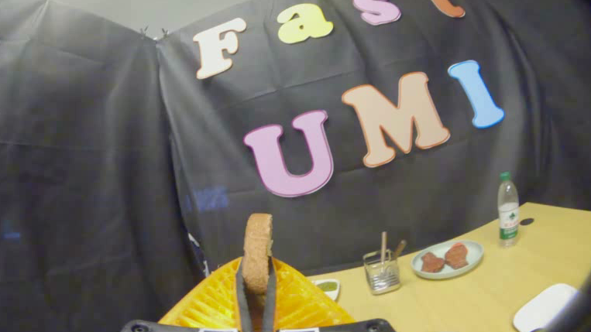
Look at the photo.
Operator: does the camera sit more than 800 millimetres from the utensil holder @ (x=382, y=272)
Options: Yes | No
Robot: No
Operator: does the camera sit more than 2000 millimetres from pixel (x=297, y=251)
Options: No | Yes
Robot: No
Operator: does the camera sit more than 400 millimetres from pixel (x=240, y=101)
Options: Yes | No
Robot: Yes
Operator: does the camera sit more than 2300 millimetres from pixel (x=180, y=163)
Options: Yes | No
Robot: No
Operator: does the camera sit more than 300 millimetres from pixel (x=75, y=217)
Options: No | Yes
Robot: Yes
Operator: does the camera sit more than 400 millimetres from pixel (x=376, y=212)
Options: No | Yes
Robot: Yes
